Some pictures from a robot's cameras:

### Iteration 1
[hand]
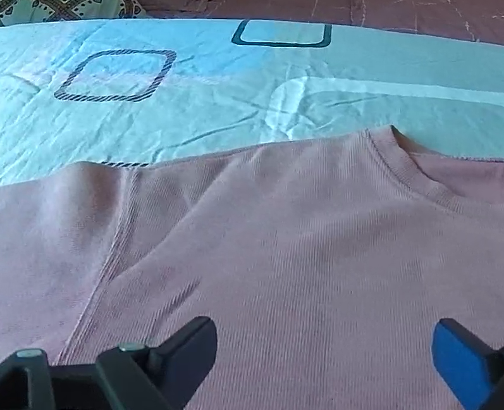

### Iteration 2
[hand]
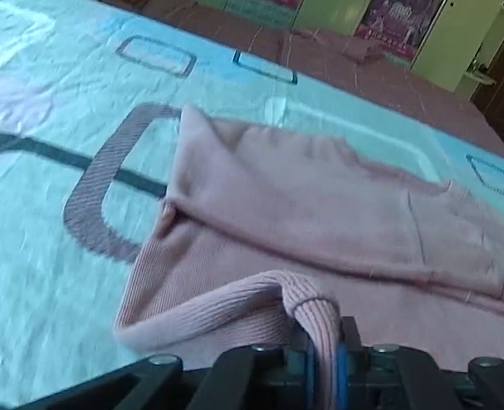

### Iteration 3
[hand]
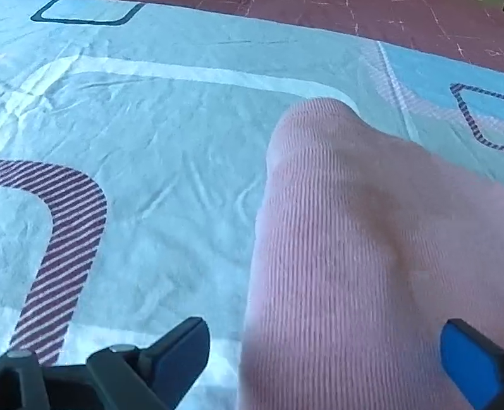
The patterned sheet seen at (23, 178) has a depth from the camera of 247 millimeters.
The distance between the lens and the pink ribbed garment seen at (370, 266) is 155 millimeters.
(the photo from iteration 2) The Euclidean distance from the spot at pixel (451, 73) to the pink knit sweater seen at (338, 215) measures 2608 millimeters.
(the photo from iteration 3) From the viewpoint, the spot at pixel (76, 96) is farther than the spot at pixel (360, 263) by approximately 158 millimeters.
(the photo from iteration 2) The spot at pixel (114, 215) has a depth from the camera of 340 millimeters.
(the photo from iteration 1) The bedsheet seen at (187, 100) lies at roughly 403 millimeters from the camera.
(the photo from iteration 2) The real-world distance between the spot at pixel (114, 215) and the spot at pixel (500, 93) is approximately 3486 millimeters.
